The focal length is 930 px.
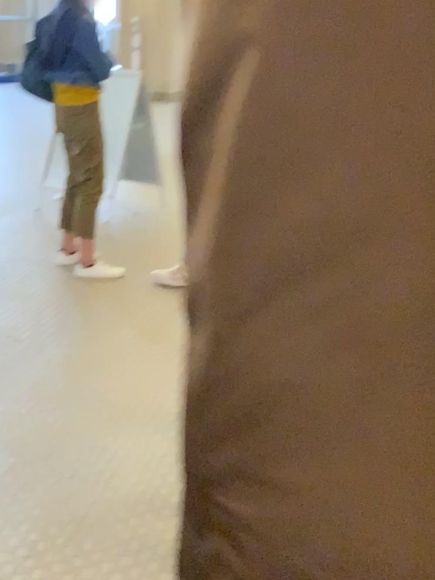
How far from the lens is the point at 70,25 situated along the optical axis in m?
4.59

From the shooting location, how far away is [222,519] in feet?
1.43

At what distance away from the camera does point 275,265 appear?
0.37 meters

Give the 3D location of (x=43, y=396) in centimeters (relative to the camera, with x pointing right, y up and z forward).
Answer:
(-64, -39, 343)

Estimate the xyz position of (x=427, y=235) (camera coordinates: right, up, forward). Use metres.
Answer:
(0.08, 0.02, 0.35)

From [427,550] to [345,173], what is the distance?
0.15 meters

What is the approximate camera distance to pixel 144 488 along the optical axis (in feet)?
9.21

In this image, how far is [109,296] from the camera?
4620 millimetres

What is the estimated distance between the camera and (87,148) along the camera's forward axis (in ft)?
16.1

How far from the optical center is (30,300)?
14.7 ft

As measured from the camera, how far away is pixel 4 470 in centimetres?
287

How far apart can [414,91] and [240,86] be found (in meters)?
0.07

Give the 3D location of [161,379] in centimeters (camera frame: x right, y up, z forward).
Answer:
(-22, -35, 363)

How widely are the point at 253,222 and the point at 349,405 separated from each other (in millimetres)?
82

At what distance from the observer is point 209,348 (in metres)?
0.41
